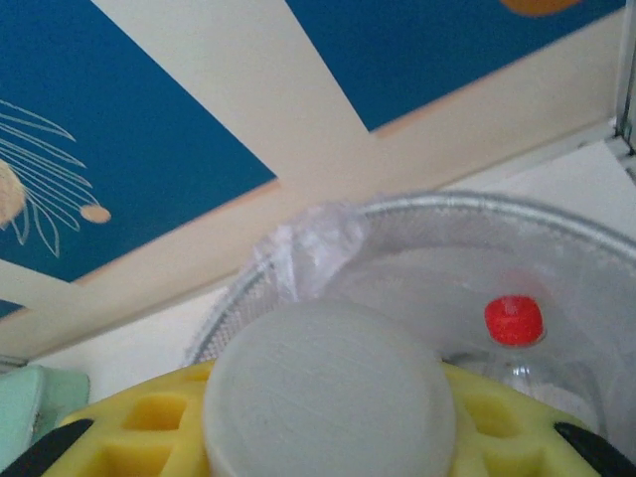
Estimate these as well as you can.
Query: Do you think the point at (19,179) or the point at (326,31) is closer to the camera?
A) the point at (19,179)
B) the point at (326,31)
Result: B
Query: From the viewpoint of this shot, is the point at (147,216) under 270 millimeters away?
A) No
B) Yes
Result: A
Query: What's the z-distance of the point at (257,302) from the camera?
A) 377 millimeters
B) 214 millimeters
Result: B
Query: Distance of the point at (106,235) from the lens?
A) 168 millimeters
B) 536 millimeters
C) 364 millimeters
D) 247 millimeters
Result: B
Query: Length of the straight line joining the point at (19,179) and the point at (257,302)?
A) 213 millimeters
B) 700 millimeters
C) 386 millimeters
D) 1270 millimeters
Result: C
